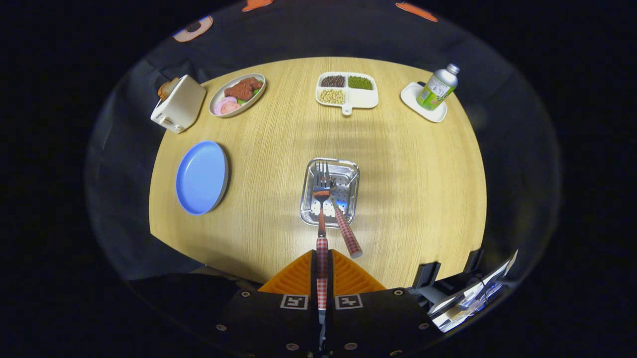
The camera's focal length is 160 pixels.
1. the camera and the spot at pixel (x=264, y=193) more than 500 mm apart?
no
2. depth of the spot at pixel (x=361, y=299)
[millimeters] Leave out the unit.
62
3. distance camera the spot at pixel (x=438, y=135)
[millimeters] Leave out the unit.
303
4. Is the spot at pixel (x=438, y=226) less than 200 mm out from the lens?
no
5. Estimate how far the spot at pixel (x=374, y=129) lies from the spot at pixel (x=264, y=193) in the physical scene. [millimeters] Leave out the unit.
281
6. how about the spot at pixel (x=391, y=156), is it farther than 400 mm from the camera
no
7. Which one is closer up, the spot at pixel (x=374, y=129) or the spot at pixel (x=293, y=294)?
spot at pixel (x=293, y=294)
